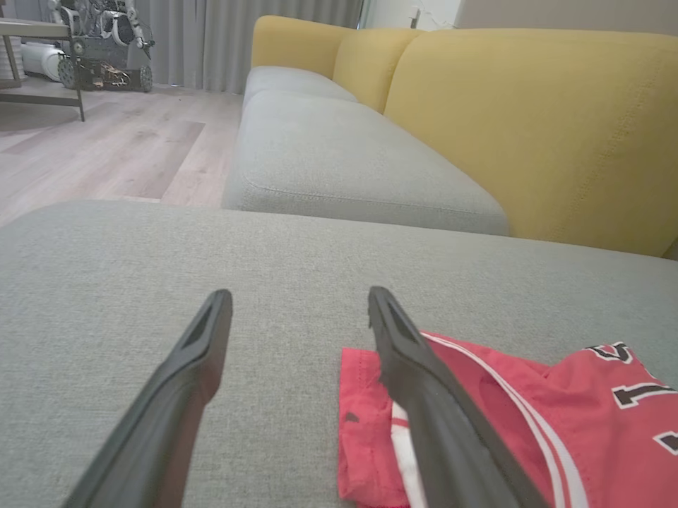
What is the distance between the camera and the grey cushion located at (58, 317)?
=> 21.2 cm.
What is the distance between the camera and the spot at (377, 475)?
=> 16.3 cm.
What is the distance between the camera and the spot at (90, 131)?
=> 165.7 cm.
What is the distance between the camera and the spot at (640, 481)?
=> 16.5 cm.
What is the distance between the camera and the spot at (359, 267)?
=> 33.2 cm.
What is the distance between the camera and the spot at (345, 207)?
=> 61.8 cm.
